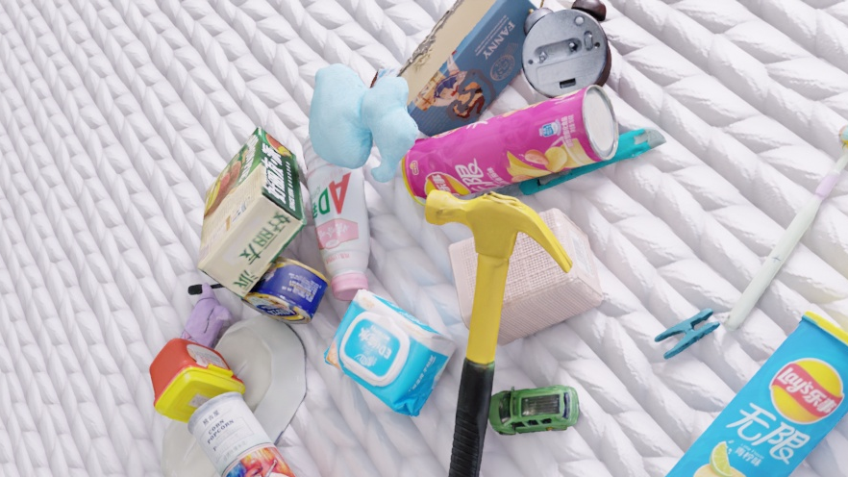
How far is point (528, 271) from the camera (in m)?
0.778
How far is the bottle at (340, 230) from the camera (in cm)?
99.7
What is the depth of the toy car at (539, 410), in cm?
82.1
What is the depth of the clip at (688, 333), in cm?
75.9
